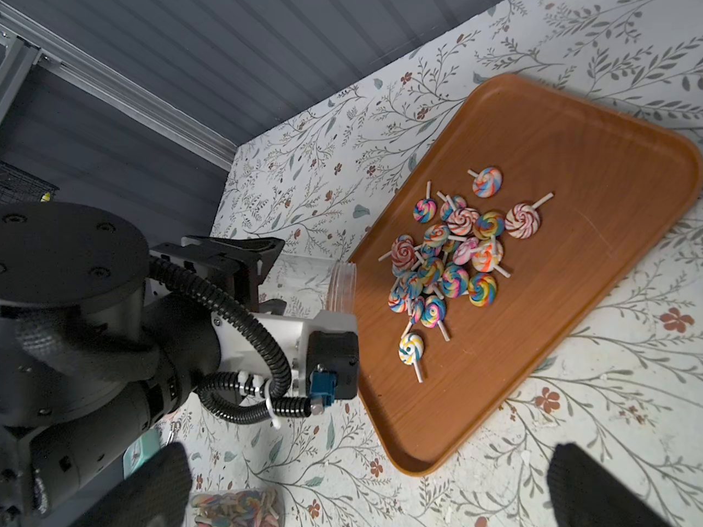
Where is the brown tray seen at 622,172 left-right relative to the gripper fingers, and how far (millimeters)?
right by 176 mm
how far forward must the claw go to be level with the brown tray seen at 622,172
(Unit: millimeters)
200 mm
Compute the up-down displacement of the brown tray seen at 622,172 from the gripper's pointing axis in the end effector's frame. (Unit: millimeters)
up by 21 mm
